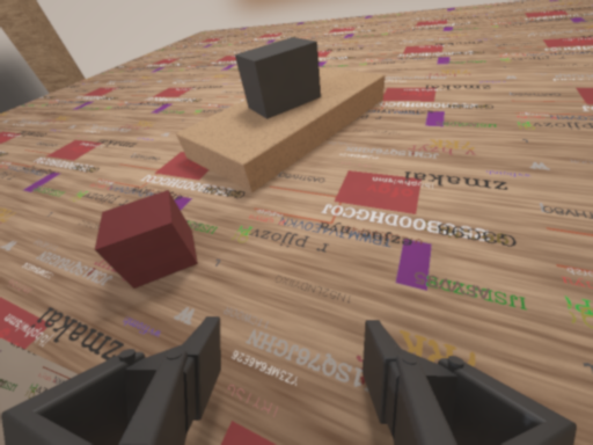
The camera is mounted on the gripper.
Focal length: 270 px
Need depth of the block at column 146, row 239 from the camera. Tell me briefly.
Answer:
The block at column 146, row 239 sits about 0.156m away.
Which one is closer to the lens, the box at column 283, row 136 or point column 521, row 85, in this image? Tell me briefly.
Answer:
That would be the box at column 283, row 136.
I need to know: is point column 496, row 213 nearer the camera than point column 28, row 182 is? Yes or no?
Answer:
Yes
Is it point column 316, row 73 or point column 497, row 20 that's farther from the camera? Tell me briefly.
Answer:
Point column 497, row 20 is farther.
i need the depth for point column 581, row 180
Tell me briefly.
Answer:
Point column 581, row 180 sits about 0.190m away.
What distance is point column 234, row 327 from the camera at? Tell me briefly.
Answer:
That's 0.147m.
